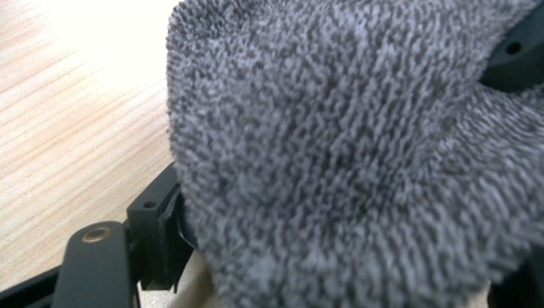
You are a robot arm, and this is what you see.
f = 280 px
Question: which of point (322, 72) and point (39, 195) does the camera see from farther away
Answer: The more distant is point (39, 195).

Question: What's the depth to the towel located at (347, 148)? In mm, please.
Answer: The depth is 59 millimetres.

Question: Q: distance between point (177, 13) and the towel located at (347, 148)? In mm, please.
Answer: Just about 68 millimetres.

Question: Looking at this photo, what's the depth of point (216, 18)? In mm, please.
Answer: 86 millimetres.

Question: Looking at this photo, what's the depth of point (234, 117)? In mm, please.
Answer: 65 millimetres.

Question: Which is closer to where the photo was taken from, point (23, 291) or point (177, 13)?
Answer: The closer one is point (23, 291).

